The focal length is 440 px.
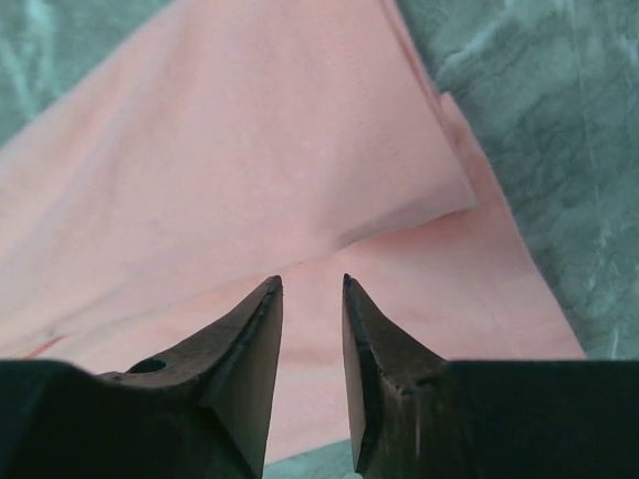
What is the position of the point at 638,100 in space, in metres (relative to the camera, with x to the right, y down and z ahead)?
(0.111, -0.048, 0.147)

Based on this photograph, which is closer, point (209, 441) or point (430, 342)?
point (209, 441)

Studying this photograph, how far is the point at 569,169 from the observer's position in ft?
0.523

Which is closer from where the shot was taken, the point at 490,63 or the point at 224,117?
the point at 490,63

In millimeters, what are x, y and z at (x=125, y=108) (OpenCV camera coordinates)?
(-90, -60, 200)

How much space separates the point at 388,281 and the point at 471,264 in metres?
0.035

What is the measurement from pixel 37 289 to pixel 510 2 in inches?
10.88

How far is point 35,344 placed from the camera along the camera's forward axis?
268 millimetres

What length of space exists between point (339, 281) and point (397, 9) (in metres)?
0.112

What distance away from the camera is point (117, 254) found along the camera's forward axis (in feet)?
0.749

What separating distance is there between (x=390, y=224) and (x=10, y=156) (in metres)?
0.200

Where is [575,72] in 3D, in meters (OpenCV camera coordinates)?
(0.090, -0.059, 0.149)

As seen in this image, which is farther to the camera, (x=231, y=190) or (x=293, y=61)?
(x=231, y=190)

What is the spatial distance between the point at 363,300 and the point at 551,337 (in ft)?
0.342

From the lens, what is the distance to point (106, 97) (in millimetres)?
201

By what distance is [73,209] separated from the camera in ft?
0.745

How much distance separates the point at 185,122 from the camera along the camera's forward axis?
0.639 ft

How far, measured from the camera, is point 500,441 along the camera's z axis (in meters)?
0.030

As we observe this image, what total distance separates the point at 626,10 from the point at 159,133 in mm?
187

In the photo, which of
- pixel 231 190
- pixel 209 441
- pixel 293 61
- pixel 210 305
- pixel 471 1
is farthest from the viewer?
pixel 210 305

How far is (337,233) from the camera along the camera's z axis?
0.191 meters

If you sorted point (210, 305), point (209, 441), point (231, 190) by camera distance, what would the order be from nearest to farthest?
point (209, 441) < point (231, 190) < point (210, 305)

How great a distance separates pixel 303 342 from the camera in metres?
0.213
